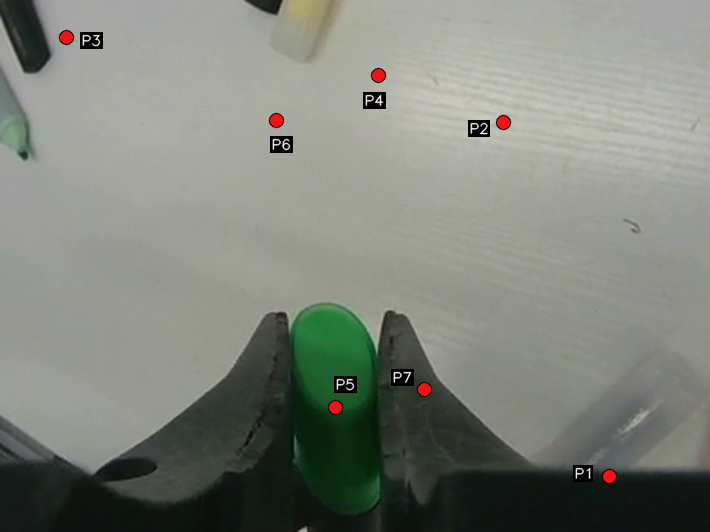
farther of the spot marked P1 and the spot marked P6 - The spot marked P6
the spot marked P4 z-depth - 32.9 centimeters
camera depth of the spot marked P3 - 45.4 centimeters
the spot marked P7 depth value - 10.2 centimeters
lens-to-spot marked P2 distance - 29.6 centimeters
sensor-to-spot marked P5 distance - 12.3 centimeters
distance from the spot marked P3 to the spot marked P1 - 48.9 centimeters
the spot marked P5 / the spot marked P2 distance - 20.3 centimeters
